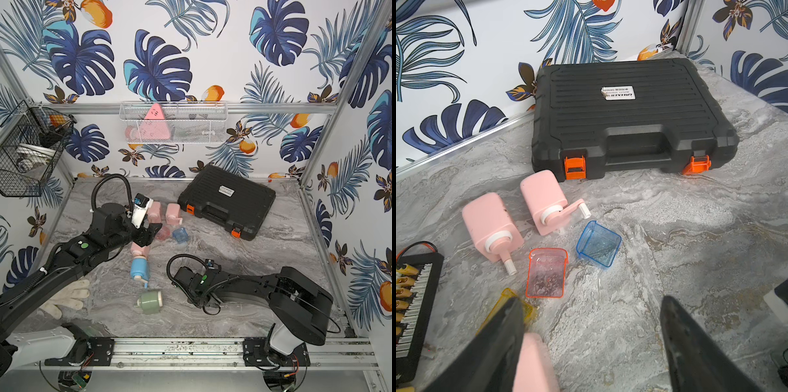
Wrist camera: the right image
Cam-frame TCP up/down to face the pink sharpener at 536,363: down
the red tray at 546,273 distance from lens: 33.1 centimeters
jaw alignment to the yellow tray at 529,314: left by 8.6 centimeters, then down by 19.4 centimeters
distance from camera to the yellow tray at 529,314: 29.9 centimeters
